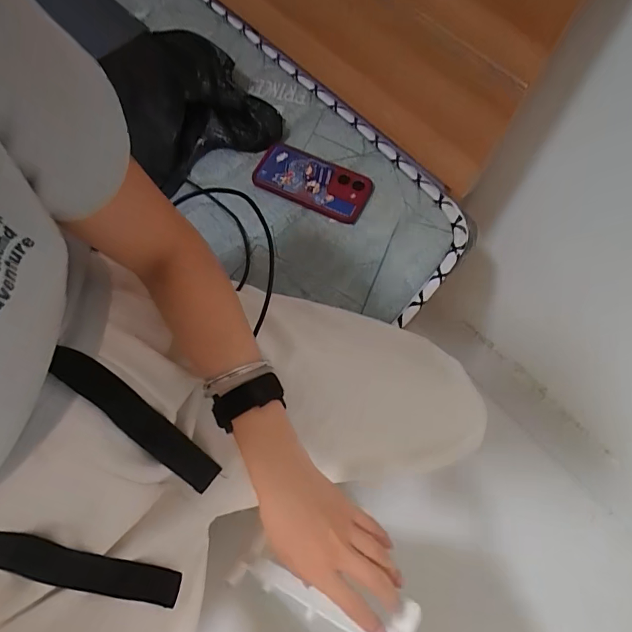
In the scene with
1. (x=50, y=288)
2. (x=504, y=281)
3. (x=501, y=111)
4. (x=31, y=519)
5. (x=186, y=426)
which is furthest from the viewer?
(x=504, y=281)

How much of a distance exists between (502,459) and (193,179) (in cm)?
74.4

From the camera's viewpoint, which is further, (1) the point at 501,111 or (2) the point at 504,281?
(2) the point at 504,281

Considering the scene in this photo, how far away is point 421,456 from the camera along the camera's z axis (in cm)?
48.8

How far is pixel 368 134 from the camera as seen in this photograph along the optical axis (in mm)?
642

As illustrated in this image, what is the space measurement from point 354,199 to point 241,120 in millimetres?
214

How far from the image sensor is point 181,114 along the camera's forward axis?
62.6 cm

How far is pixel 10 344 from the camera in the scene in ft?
0.763

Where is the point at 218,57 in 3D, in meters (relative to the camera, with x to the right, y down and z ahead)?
(-0.143, -0.379, 0.620)

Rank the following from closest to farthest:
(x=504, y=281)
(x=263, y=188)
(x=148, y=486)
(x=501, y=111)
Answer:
(x=148, y=486) → (x=263, y=188) → (x=501, y=111) → (x=504, y=281)

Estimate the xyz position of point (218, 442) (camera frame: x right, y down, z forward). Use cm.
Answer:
(-10.0, 13.1, 43.6)

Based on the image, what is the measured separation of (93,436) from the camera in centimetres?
33.7

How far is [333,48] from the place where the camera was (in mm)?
602

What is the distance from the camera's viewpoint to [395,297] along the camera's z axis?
1.836 ft

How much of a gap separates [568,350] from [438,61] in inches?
25.97

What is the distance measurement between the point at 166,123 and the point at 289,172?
20.4 cm

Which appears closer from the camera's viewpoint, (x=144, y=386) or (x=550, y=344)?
(x=144, y=386)

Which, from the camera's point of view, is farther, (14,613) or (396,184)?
(396,184)

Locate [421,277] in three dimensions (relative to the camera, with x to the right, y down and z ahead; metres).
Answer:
(0.142, -0.051, 0.569)

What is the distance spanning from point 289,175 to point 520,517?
29.36 inches

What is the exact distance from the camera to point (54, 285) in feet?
0.834

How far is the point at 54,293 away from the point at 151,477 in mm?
204

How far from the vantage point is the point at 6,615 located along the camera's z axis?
35.1 centimetres
